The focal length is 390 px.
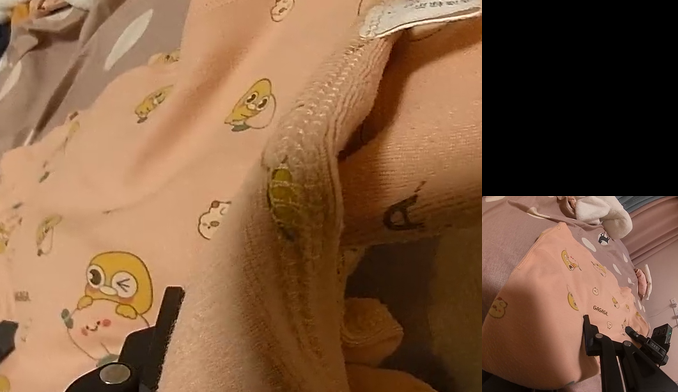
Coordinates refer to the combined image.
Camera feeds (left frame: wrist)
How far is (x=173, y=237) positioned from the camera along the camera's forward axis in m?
0.12

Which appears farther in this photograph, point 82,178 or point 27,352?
point 82,178

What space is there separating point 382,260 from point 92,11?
0.41m

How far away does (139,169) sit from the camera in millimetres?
160

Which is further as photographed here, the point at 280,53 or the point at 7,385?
the point at 7,385

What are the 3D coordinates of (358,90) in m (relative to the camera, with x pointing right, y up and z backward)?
(0.020, 0.018, -0.064)

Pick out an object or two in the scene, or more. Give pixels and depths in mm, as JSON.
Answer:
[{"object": "white care label", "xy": [428, 7], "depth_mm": 65}, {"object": "peach knit garment", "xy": [108, 171], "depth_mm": 172}]

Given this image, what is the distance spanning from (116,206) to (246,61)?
0.08 metres

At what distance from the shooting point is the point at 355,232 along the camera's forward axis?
67 mm

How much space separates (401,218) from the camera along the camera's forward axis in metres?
0.06

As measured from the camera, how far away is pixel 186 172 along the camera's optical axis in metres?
0.14

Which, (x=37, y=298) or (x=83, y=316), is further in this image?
(x=37, y=298)

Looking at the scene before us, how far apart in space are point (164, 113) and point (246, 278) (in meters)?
0.12

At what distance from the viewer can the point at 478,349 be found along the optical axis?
0.07 m

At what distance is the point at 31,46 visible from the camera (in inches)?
18.01

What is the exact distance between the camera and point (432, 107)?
0.06 metres

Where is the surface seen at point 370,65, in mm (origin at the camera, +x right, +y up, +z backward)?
(23, 24, -66)

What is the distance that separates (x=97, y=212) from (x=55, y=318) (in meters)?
0.05
